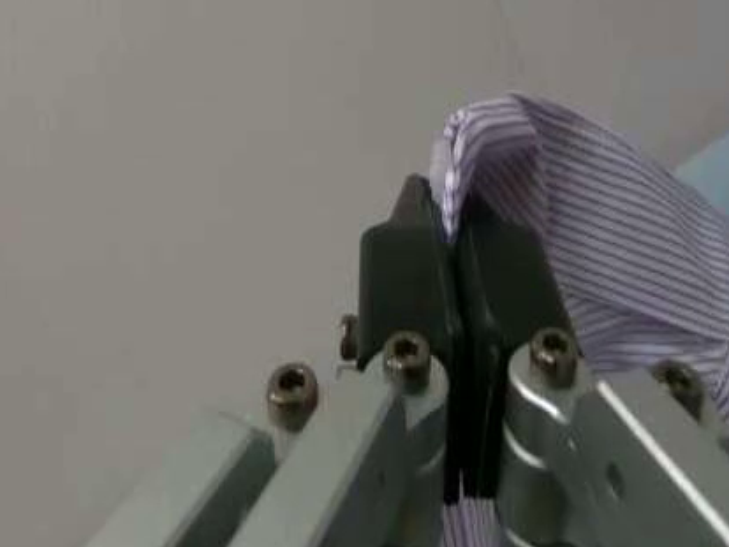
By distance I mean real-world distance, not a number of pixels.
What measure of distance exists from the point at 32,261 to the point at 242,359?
21.0 centimetres

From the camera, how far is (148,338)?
21.67 inches

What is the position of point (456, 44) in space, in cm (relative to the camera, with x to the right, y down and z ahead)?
(8.2, -15.2, 49.3)

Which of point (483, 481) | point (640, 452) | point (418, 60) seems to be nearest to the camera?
point (640, 452)

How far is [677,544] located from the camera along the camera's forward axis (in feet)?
0.226

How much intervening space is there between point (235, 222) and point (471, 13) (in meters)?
0.255

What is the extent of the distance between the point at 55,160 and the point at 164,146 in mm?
104

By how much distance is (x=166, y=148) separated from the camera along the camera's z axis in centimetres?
51.9

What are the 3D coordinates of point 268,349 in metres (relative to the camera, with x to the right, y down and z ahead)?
(-0.091, 0.053, 0.551)

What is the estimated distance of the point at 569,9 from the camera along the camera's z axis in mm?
491

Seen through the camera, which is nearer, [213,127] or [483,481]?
[483,481]

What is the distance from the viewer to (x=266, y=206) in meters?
0.523

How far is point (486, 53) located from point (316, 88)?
0.504 ft

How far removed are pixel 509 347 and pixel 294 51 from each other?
438mm

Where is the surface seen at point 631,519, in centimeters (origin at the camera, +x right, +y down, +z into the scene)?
(3.6, 2.5, 7.7)

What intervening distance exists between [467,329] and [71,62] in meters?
0.517

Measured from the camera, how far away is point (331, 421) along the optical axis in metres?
0.079

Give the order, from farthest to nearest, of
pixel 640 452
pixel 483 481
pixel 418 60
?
pixel 418 60 → pixel 483 481 → pixel 640 452

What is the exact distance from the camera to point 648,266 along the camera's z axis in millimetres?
165

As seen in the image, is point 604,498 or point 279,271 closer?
point 604,498

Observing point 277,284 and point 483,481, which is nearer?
point 483,481

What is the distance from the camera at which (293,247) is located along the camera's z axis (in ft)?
1.730

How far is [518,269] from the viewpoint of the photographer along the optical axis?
0.371 ft
